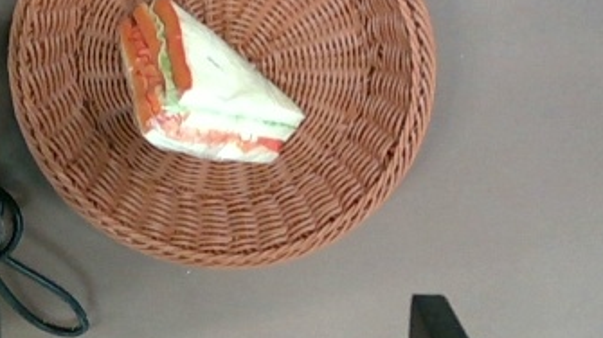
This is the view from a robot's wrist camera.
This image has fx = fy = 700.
Would cropping away the right half of the photo leave the sandwich in it?
yes

Would a person facing the camera need to reach to their left to get the sandwich?
no

